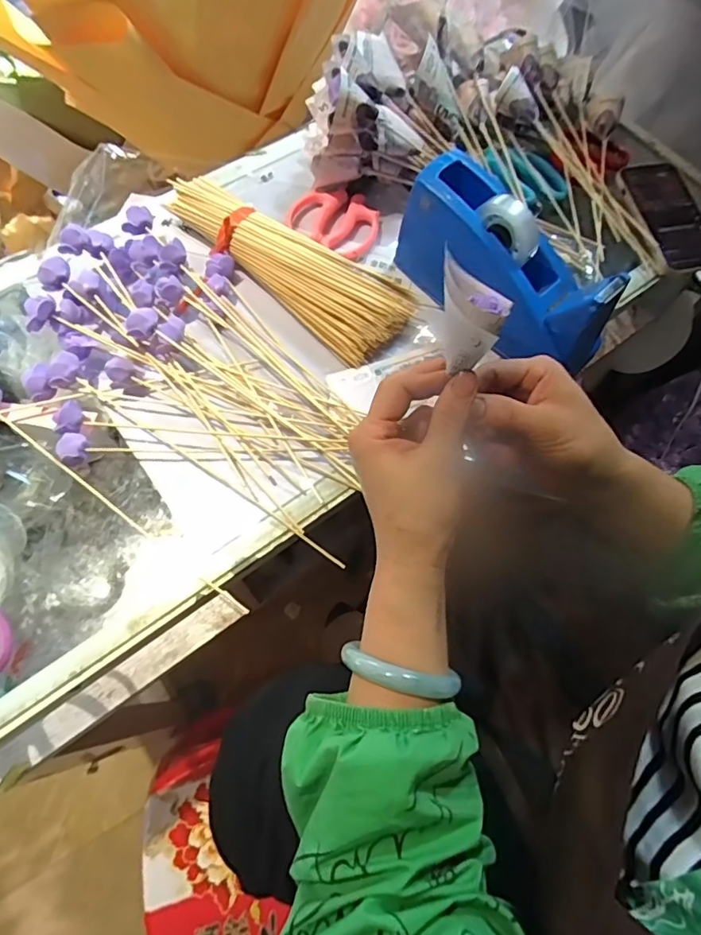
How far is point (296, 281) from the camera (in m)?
0.498
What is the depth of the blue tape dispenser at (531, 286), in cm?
49.3
